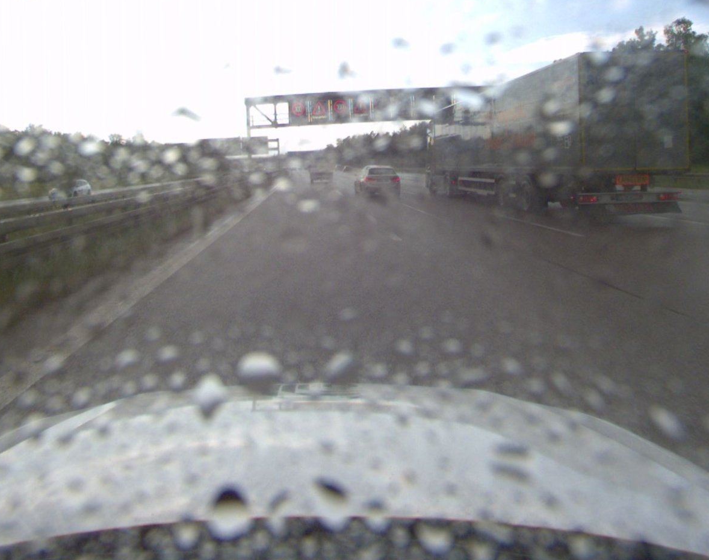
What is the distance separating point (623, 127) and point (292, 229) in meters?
7.52

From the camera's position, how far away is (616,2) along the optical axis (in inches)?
468

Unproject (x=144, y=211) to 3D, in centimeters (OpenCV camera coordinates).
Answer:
(-450, -142, 1206)

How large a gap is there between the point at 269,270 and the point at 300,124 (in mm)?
45554

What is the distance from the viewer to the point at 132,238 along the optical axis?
10.3 meters

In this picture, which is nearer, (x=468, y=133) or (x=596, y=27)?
(x=596, y=27)

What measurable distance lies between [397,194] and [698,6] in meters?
14.5

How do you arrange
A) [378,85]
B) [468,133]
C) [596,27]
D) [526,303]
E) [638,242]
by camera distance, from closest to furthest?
[526,303] < [638,242] < [596,27] < [468,133] < [378,85]

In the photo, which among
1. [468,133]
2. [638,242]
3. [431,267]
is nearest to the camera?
[431,267]

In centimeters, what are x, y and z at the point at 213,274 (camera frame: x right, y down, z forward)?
(-203, -8, 834)

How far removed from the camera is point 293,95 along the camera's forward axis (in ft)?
167

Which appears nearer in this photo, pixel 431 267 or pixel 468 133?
pixel 431 267

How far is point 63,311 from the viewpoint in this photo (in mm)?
6183

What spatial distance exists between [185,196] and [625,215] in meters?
11.1

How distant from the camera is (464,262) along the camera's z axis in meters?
8.93

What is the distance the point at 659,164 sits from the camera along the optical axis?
12.9 meters

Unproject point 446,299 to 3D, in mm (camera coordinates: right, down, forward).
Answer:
(990, 178, 6709)

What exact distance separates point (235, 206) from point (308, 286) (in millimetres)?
15629

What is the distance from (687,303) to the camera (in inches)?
261

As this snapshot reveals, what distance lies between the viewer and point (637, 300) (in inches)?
259

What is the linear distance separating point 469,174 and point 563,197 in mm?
8532

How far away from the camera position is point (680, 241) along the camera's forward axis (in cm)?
1109

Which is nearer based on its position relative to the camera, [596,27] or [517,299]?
[517,299]
